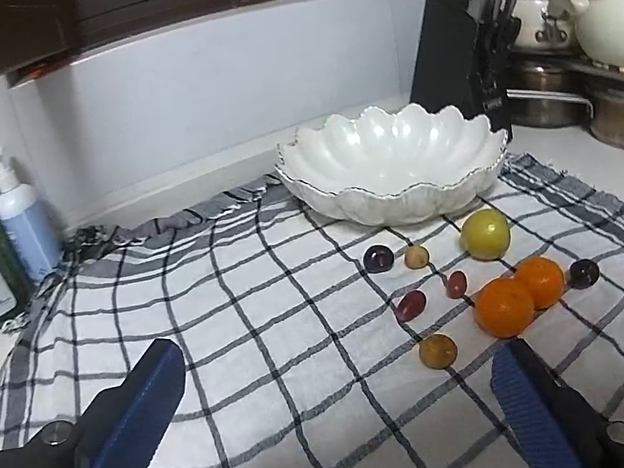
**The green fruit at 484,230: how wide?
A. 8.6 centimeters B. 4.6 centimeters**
B

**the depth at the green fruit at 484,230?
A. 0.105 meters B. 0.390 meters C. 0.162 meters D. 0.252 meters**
B

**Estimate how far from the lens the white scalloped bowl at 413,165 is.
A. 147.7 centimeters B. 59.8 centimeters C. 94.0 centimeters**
B

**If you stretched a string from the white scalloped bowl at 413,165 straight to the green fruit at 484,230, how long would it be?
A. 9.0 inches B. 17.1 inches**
A

